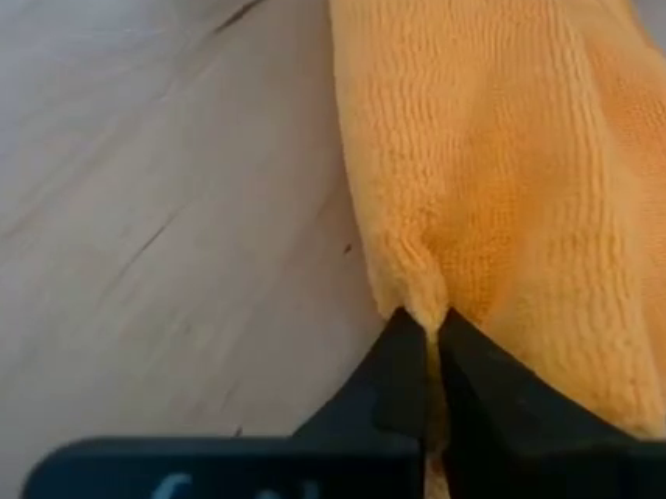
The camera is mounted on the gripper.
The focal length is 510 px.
> Between the surface at (178, 229) and the surface at (42, 204), what's the distance (cm)? Digits only.
2.8
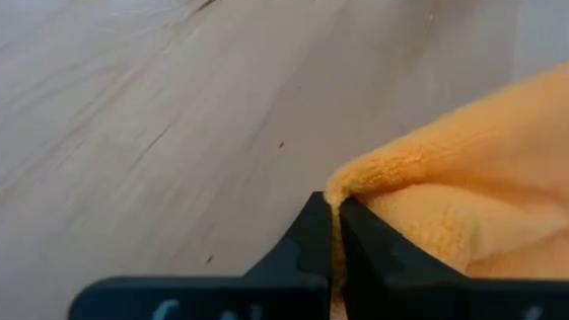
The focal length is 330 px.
> Between the surface at (193, 148) and the surface at (120, 208), what's the distance (cm)? Digits only.
2.7
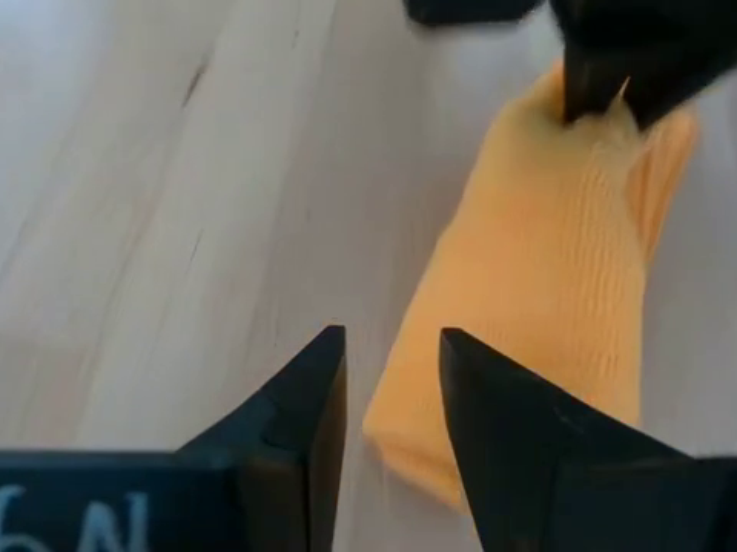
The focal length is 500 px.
> Between the surface at (389, 341) and the surface at (274, 146), what's the distance (cm)? Digits only.
9.3
